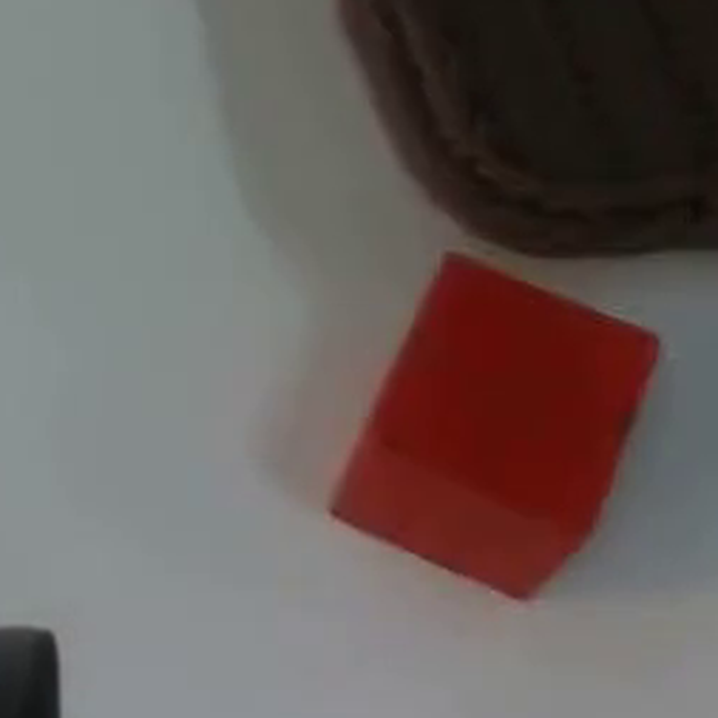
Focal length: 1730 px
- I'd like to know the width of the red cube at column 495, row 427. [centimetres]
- 4.9 cm
